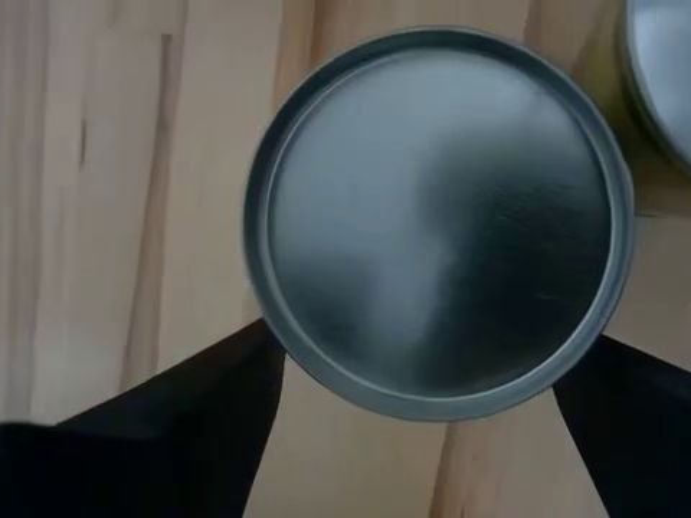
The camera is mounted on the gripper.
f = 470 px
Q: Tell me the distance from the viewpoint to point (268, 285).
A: Around 8.1 cm
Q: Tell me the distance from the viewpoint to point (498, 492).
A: Around 16.7 cm
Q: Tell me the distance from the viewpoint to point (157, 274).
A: Around 19.9 cm
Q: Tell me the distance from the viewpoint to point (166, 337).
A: Around 20.1 cm
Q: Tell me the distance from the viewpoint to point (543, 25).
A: Around 15.0 cm
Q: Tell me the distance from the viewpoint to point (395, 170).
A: Around 7.8 cm
